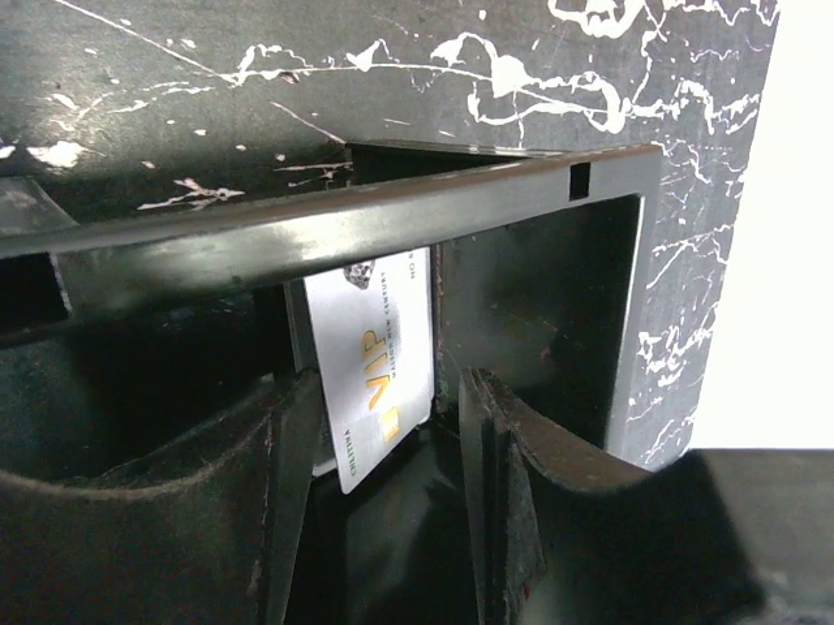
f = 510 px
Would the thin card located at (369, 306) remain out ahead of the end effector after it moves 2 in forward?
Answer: No
